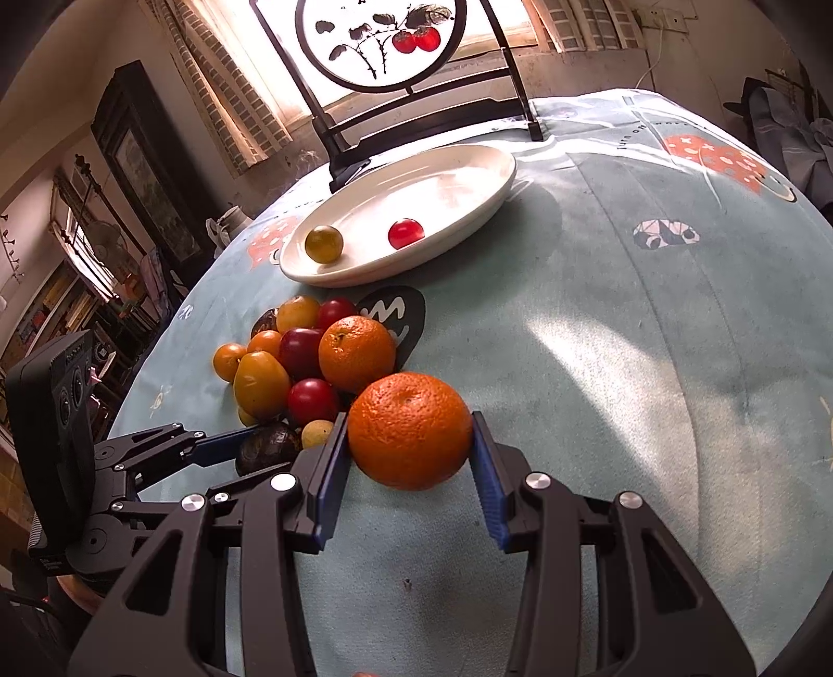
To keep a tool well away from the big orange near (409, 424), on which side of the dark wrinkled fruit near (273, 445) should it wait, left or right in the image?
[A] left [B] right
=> A
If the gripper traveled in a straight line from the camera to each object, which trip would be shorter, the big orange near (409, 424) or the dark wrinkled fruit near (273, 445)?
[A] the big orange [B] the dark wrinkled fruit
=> A
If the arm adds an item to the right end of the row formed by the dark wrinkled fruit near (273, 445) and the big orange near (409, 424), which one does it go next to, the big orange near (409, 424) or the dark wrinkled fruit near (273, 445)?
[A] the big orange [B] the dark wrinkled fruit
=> A
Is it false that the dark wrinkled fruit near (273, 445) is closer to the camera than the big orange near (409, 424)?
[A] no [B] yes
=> B
